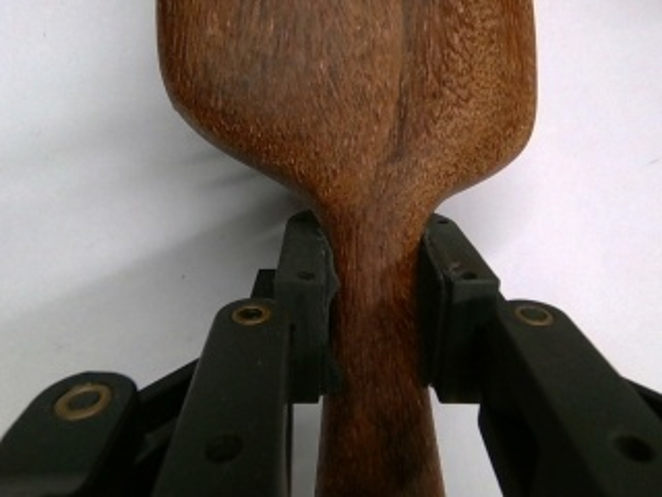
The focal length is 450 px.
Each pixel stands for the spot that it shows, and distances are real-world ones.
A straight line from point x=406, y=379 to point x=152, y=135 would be 9.7 cm long.
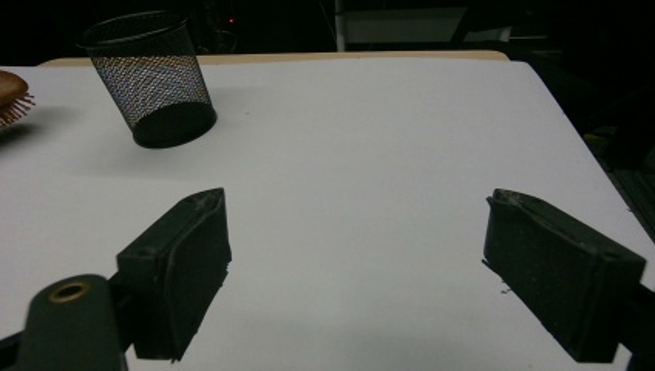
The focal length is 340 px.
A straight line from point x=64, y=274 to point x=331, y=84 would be 29.9 cm long.
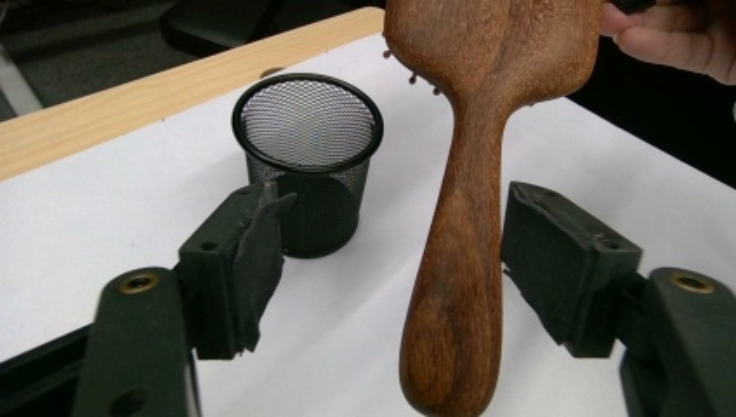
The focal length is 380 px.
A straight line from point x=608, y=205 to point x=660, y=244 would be 5.4 cm long.
